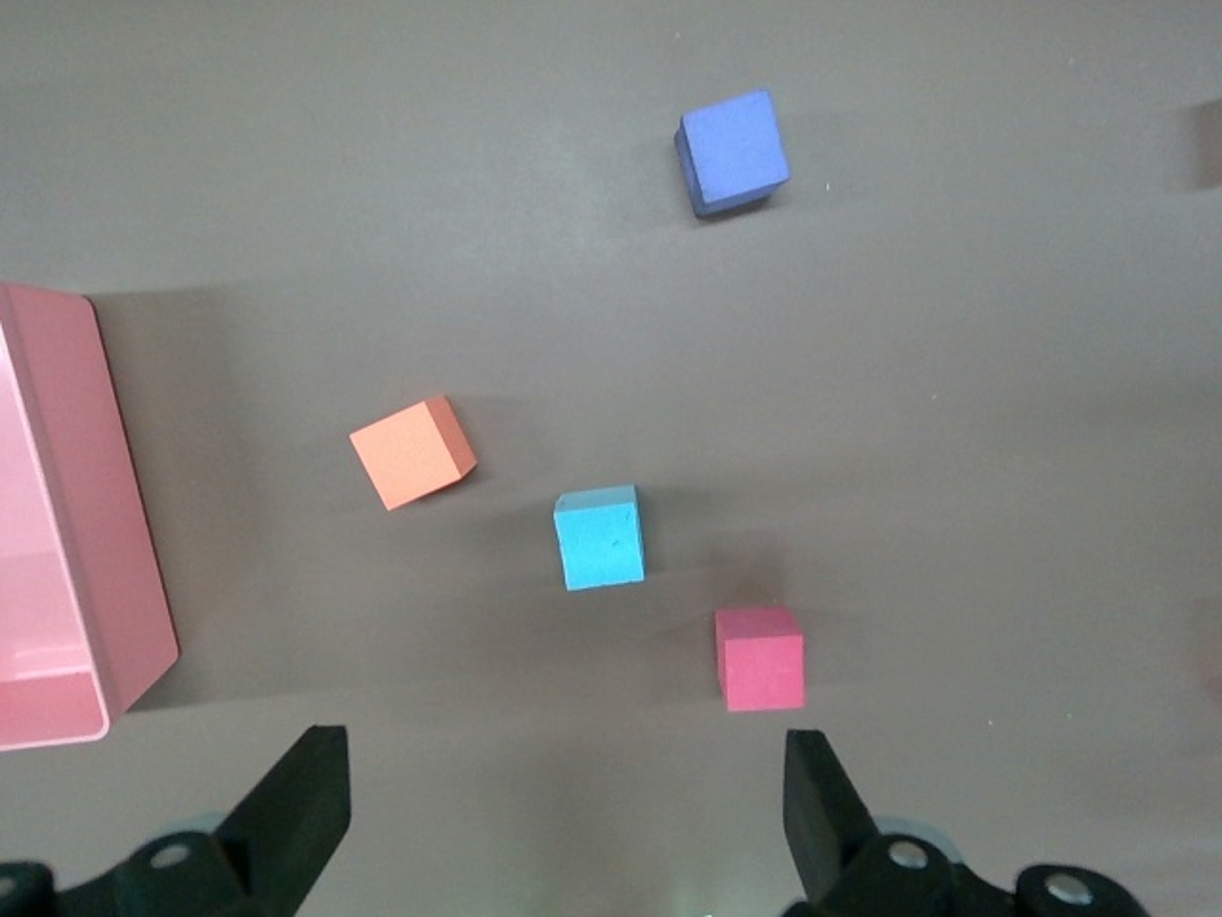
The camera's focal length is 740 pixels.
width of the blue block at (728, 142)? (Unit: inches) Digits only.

2.6

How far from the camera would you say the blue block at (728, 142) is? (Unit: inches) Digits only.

19.0

